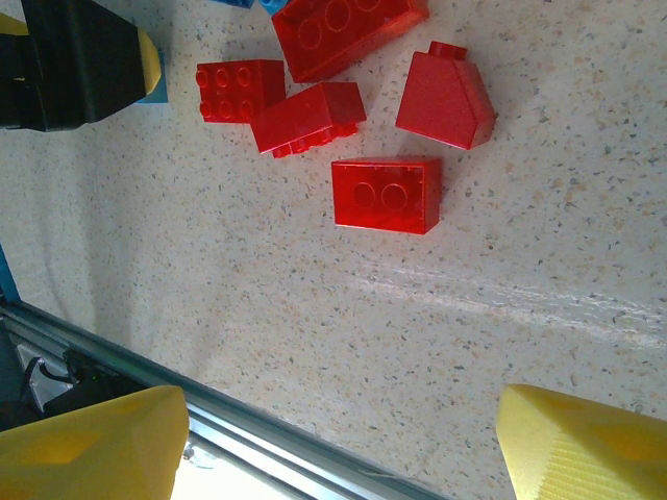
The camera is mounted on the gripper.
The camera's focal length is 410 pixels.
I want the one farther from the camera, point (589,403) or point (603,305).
point (603,305)
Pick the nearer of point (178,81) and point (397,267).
point (397,267)
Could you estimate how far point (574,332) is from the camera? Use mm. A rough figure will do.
183mm
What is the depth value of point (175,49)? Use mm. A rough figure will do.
259mm
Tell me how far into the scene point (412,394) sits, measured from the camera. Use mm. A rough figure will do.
246mm
